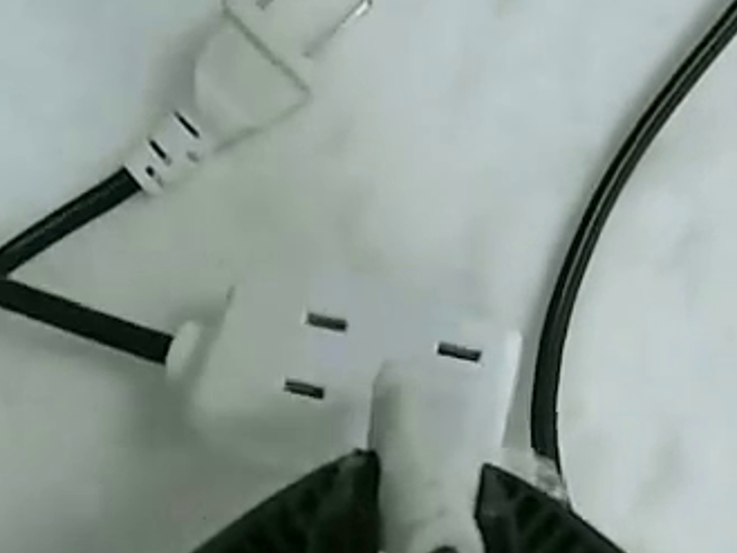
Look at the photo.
The camera is separated from the outlet socket near [281, 366] by 17.1 cm.
In camera coordinates, the spot at [5, 399] has a depth of 17.9 cm.
The distance from the camera to the spot at [621, 368] comes out to 16.9 cm.
In this image, the depth of the spot at [523, 298] is roughly 17.5 cm.
Looking through the camera, the spot at [32, 272] is about 18.5 cm away.
The direct distance between the spot at [5, 399] and the outlet socket near [281, 366] works out to 4.8 cm.
